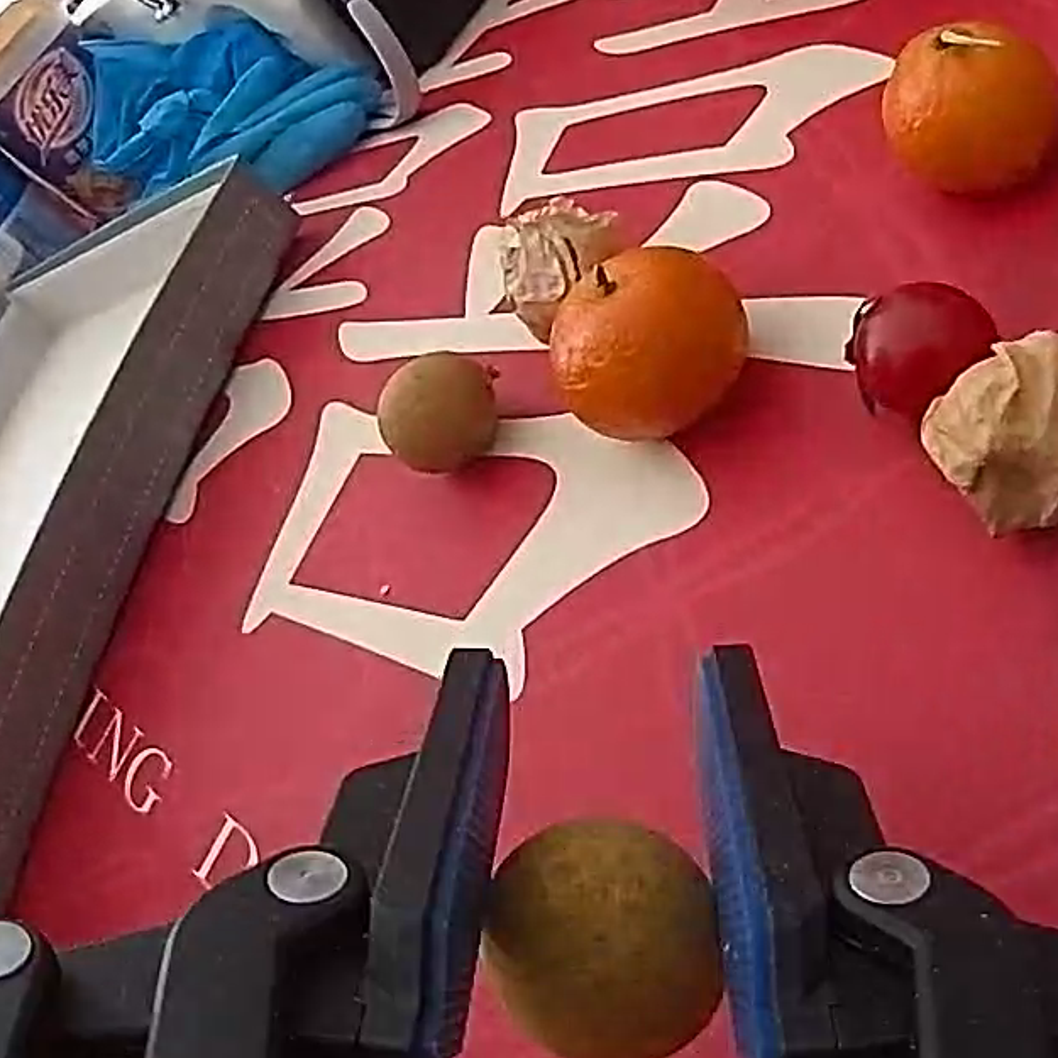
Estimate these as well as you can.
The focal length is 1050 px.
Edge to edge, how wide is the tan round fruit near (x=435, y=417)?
2.6 cm
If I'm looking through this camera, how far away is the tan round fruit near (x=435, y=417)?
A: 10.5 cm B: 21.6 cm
B
